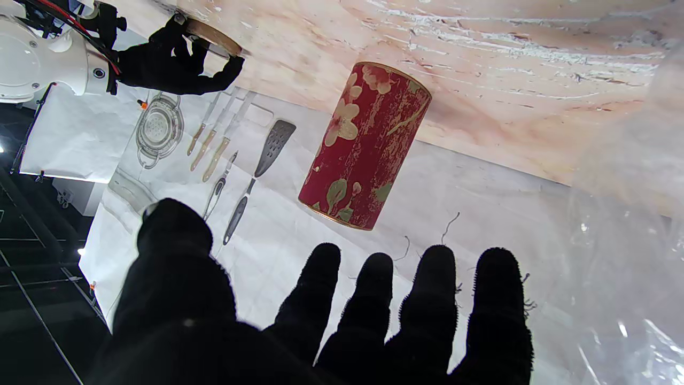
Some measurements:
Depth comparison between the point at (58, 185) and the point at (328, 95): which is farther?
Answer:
point at (58, 185)
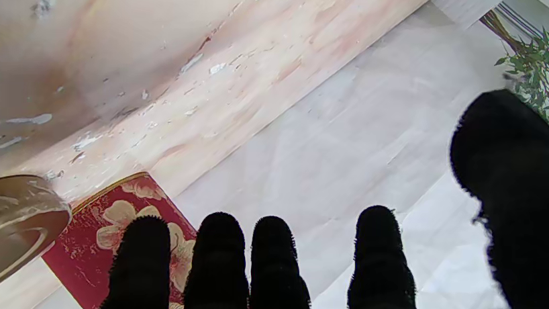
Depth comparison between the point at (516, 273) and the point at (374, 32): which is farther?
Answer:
point at (374, 32)
